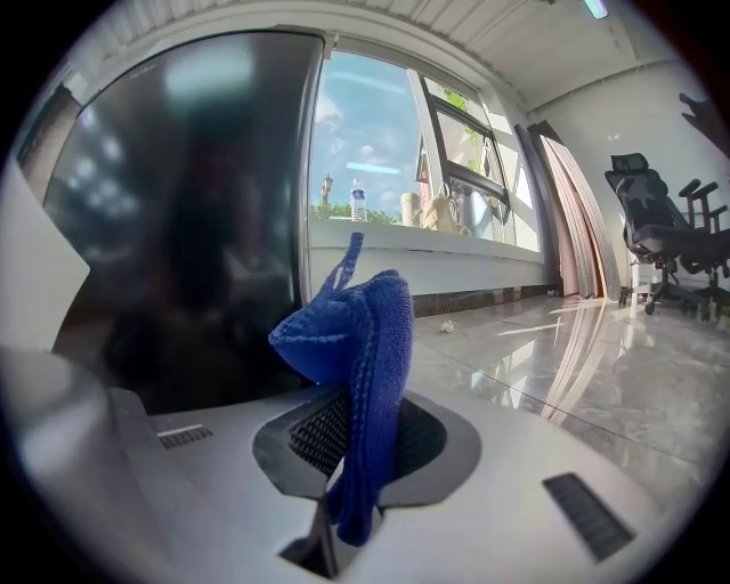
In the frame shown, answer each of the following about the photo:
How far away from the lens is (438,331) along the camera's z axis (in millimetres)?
549

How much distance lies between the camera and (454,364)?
322 millimetres

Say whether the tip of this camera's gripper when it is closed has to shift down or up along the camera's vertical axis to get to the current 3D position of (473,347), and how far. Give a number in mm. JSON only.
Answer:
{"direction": "down", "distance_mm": 85}

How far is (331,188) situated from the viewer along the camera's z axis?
97.1 cm

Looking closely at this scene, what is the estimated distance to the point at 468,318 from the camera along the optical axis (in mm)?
682

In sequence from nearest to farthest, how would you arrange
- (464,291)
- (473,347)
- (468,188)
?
(473,347)
(464,291)
(468,188)

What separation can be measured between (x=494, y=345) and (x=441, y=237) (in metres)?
0.532

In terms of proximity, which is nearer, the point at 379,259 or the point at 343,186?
the point at 379,259

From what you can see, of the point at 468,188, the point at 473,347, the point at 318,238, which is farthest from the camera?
the point at 468,188

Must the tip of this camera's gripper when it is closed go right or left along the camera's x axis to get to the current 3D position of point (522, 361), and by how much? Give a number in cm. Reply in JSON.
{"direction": "right", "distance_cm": 33.3}

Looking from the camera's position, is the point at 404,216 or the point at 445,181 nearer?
the point at 404,216

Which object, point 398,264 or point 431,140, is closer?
point 398,264

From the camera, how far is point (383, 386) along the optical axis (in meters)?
0.072

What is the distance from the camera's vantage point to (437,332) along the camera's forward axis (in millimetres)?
536

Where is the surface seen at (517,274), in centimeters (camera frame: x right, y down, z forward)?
(106.7, -14.0, 101.1)

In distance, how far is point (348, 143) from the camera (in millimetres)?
964

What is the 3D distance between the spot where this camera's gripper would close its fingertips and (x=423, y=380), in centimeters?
22.6

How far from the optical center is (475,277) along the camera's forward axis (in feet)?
2.807

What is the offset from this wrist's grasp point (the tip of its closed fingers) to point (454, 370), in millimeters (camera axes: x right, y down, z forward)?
(173, 96, 193)

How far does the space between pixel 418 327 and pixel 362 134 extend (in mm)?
1368

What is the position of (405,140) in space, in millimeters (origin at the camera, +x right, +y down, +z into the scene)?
(293, -1239, 1106)

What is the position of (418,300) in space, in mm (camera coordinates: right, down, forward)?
(218, 31, 753)

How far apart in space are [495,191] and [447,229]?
46.24 inches

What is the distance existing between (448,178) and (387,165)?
0.457m

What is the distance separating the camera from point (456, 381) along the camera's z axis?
261mm

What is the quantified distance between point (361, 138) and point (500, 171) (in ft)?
4.842

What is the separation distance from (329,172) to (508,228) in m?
1.727
